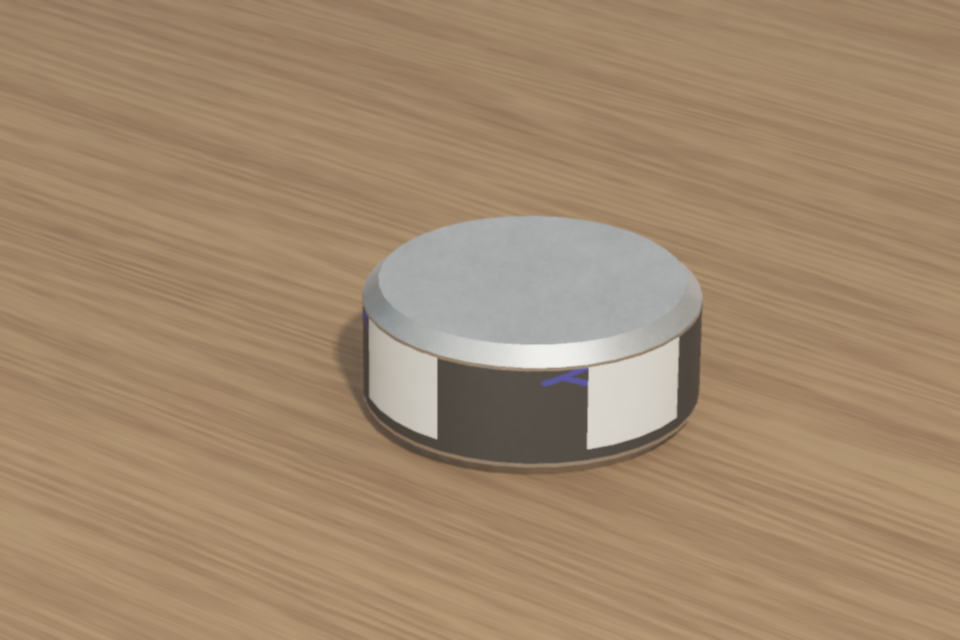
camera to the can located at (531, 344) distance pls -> The depth is 33.8 in.
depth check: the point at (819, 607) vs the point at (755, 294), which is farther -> the point at (755, 294)
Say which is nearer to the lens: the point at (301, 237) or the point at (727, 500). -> The point at (727, 500) is nearer.
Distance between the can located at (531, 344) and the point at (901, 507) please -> Roughly 3.8 in in a straight line.
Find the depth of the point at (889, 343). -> It's about 37.0 in away.
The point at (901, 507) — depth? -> Maybe 33.8 in.
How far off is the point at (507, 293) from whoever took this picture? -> Around 34.8 in.
